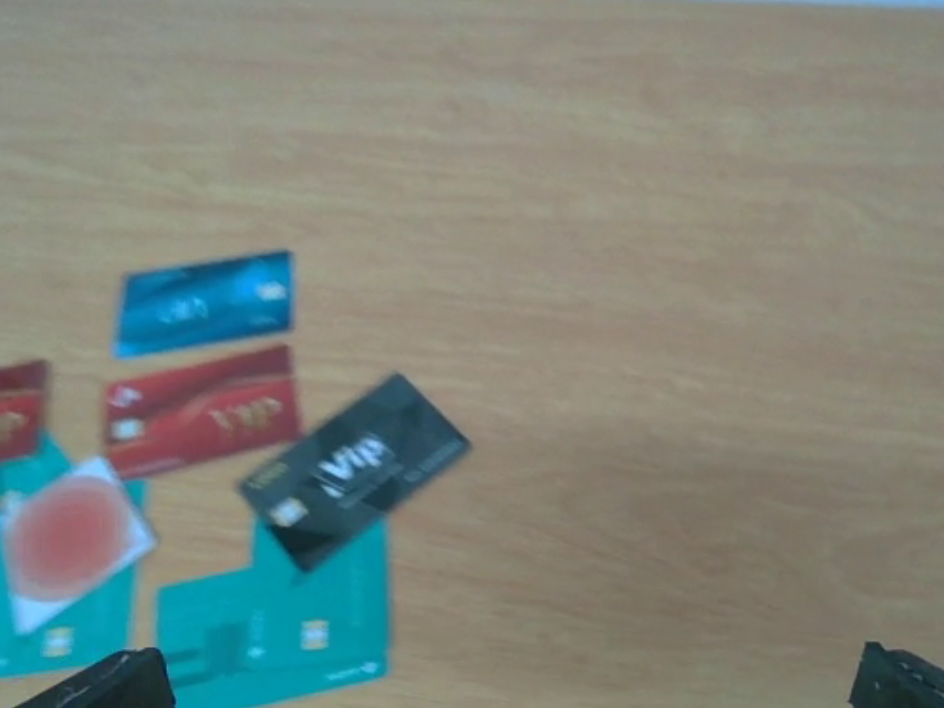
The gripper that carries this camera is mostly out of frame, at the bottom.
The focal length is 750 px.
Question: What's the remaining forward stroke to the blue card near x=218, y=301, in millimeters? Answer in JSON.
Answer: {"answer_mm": 277}

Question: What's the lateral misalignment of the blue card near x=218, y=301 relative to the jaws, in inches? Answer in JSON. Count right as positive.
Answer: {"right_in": -5.6}

